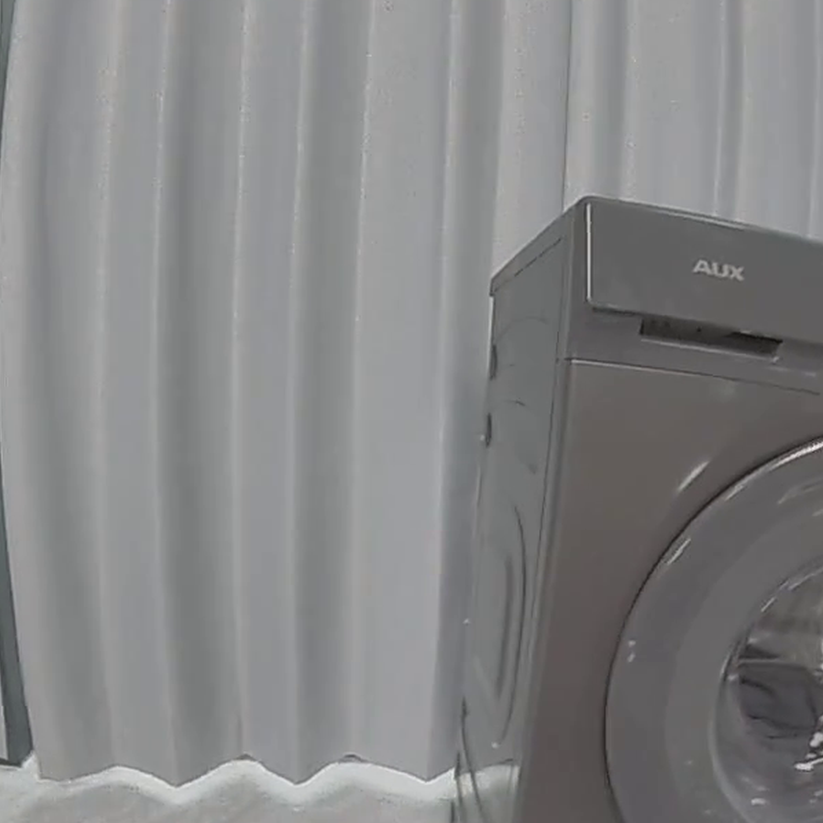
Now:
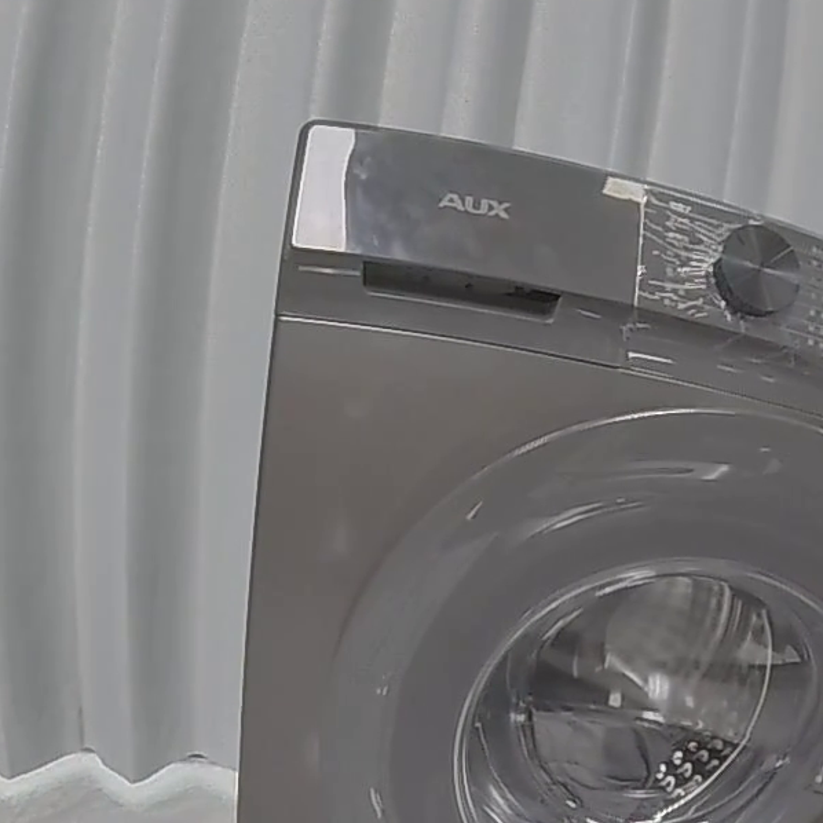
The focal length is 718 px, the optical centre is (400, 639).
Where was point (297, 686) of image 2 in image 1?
[580, 664]
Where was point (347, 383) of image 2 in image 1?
[629, 414]
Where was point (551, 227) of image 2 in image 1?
[772, 285]
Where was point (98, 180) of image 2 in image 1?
[248, 221]
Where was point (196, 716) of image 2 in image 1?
[350, 719]
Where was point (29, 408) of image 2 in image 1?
[193, 436]
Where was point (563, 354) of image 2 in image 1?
[784, 385]
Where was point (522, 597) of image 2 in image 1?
[767, 579]
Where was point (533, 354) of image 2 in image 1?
[762, 387]
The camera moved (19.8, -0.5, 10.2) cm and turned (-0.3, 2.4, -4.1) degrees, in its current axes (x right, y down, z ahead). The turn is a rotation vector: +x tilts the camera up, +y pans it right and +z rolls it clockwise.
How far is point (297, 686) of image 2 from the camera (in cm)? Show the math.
In image 1: (580, 664)
Lens distortion: small
With the camera's turn undone = (580, 664) rotated by (0.3, -2.4, 4.1) degrees = (546, 672)
Shift in x = 546 − 297 = 249 px
Pixels from centre = 546 − 400 = 146 px
Depth = (focal length × move right − pixels from centre × move ahead) ÷ shift = (718 × 19.8 − 146 × 10.2) ÷ 249 = (14216.4 − 1489.2) ÷ 249 = 12727.2 ÷ 249 = 51.1 cm
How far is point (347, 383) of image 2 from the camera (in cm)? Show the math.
In image 1: (629, 414)
Lens distortion: too large to triangulate
Depth by eye ≈ 43.3 cm
